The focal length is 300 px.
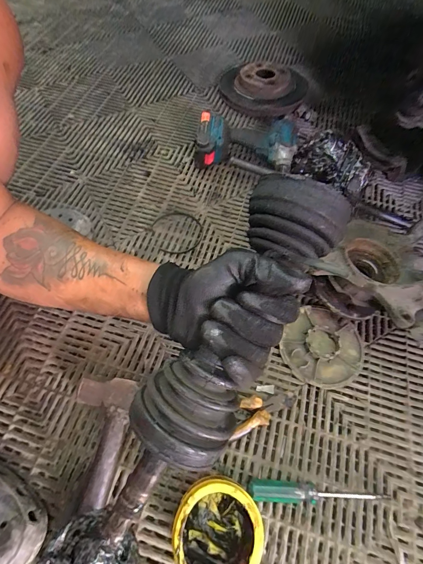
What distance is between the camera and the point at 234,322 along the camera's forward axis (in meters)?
0.236

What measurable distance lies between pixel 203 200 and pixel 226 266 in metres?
0.462

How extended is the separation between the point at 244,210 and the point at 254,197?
1.353ft

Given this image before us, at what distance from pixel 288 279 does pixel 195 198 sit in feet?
1.624

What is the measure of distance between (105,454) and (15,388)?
0.185 metres

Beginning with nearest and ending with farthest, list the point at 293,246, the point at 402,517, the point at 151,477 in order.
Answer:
the point at 293,246, the point at 151,477, the point at 402,517

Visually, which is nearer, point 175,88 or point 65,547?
point 65,547

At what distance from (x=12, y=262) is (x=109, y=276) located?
3.58 inches

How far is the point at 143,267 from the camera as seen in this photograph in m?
0.286

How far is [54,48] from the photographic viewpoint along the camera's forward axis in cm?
88.0

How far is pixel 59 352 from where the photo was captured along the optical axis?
498 millimetres

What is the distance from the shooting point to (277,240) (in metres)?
0.232

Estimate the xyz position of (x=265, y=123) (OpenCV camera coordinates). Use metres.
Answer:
(0.133, -0.391, 0.750)

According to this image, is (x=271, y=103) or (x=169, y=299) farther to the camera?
(x=271, y=103)

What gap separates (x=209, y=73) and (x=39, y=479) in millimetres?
991

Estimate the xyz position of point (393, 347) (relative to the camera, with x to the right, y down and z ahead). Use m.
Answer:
(0.308, 0.111, 0.515)

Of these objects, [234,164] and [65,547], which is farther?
[234,164]

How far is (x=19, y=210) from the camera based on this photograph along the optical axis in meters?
0.291

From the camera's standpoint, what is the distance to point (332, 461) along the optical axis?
43.5 cm

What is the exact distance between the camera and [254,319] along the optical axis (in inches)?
9.17

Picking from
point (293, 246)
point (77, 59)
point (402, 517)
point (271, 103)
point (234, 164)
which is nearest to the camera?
point (293, 246)

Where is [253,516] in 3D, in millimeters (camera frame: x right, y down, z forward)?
(48, 269, 349)

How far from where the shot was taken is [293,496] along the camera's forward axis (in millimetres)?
396
